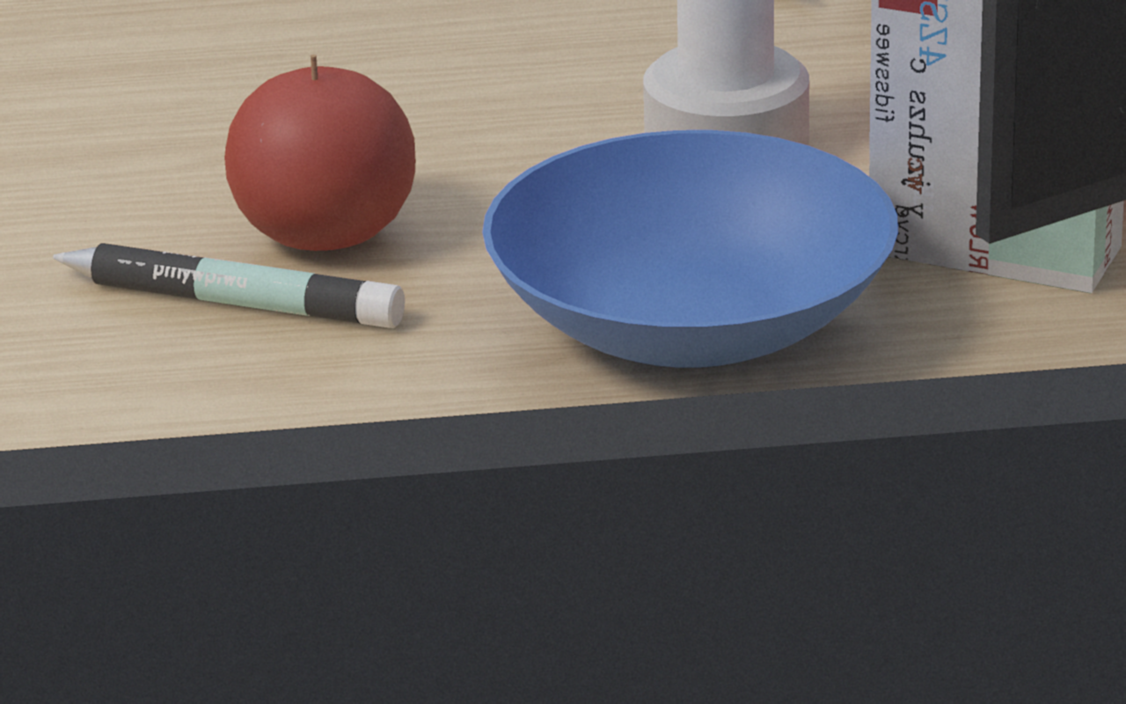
1. Is the bowl seen at (690, 243) in front of the spot at pixel (646, 452), as seen from the camera?
No.
2. What's the distance to the spot at pixel (201, 598) from the camera position?
0.70 m.
3. Is the spot at pixel (309, 109) less than 3 m away from where the picture was taken?
Yes.
4. What is the depth value of the marker seen at (239, 283)?
1.46 m.
5. camera to the spot at pixel (836, 89) distance pls
1.62 m.
6. In this picture, how far from the camera is the spot at pixel (639, 211)?
1.50 m.
7. What's the camera's distance to the spot at pixel (843, 24)?
1.68 m.
